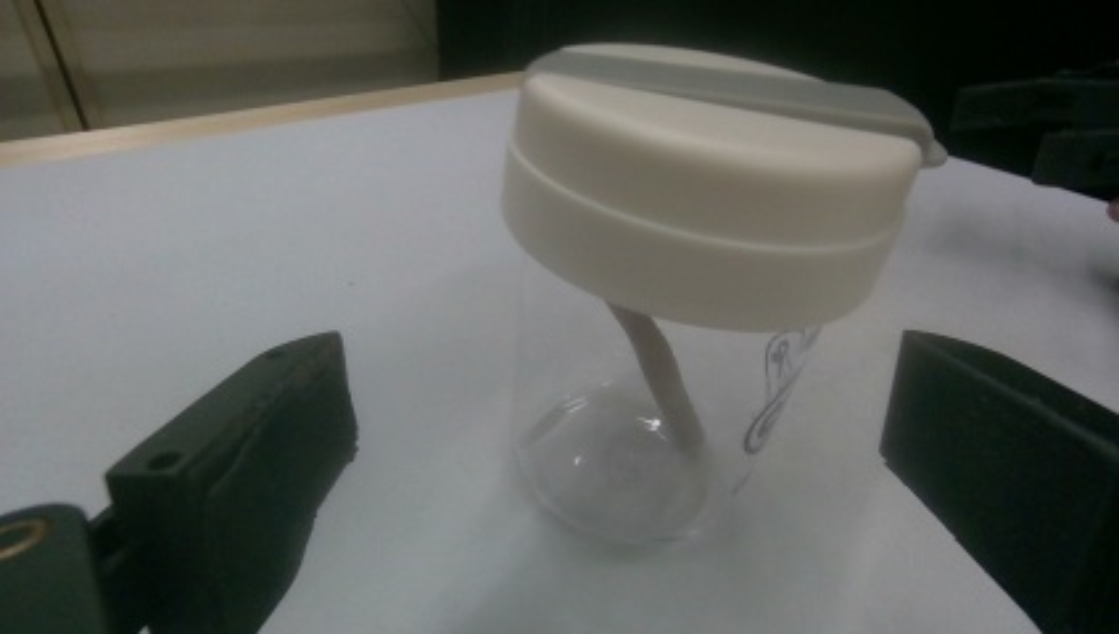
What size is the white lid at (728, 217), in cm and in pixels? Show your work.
Physical size ≈ 7.2 cm
Edges: (507, 176), (888, 247)
Size in pixels = √((888 - 507)² + (247 - 176)²) = 388 px
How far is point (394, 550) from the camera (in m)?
0.153
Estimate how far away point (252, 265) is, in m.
0.253
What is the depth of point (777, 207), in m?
0.089
